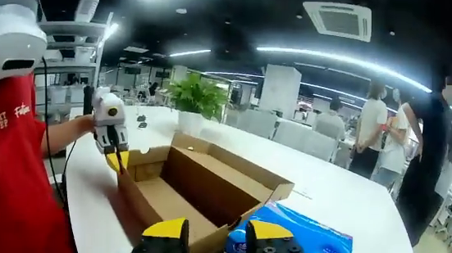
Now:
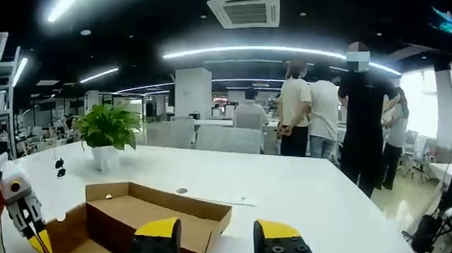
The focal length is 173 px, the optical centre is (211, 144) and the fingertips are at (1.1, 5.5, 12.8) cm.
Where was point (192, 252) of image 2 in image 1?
[255, 200]
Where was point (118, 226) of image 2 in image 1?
[198, 171]
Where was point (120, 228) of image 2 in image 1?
[197, 170]
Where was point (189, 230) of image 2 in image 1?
[254, 189]
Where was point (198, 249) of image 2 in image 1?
[260, 199]
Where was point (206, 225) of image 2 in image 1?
[268, 192]
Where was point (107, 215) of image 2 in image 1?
[191, 159]
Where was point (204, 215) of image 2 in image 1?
[268, 185]
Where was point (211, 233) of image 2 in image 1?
[271, 194]
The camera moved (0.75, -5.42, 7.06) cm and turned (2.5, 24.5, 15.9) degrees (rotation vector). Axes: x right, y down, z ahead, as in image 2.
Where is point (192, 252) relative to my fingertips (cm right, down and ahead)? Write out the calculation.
Match in image 1: (255, 200)
Lens distortion: too large to triangulate
Depth ≈ 20.6 cm
Right of the camera ≈ -2.6 cm
Down from the camera ≈ 15.1 cm
Offset = (right, down, depth) - fingertips = (-2.6, 15.1, 20.6) - (1.1, 5.5, 12.8) = (-3.7, 9.6, 7.8) cm
Between the fingers? no
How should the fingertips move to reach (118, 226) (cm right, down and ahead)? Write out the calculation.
Match in image 1: (198, 171)
Lens distortion: too large to triangulate
Depth ≈ 26.0 cm
Right of the camera ≈ -17.1 cm
Down from the camera ≈ 15.2 cm
Offset = (right, down, depth) - fingertips = (-17.1, 15.2, 26.0) - (1.1, 5.5, 12.8) = (-18.2, 9.7, 13.2) cm
Between the fingers? no
